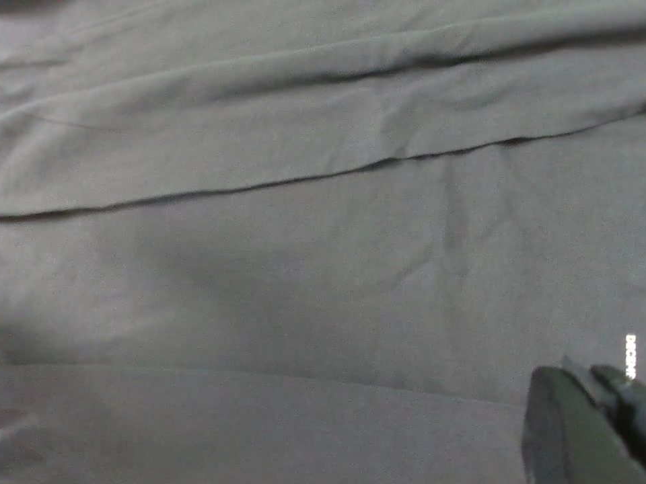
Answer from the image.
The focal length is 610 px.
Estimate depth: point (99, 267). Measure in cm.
34 centimeters.
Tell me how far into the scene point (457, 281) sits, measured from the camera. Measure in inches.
12 inches.
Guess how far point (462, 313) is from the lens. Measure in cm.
31 centimeters.
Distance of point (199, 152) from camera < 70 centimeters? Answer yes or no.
Yes.
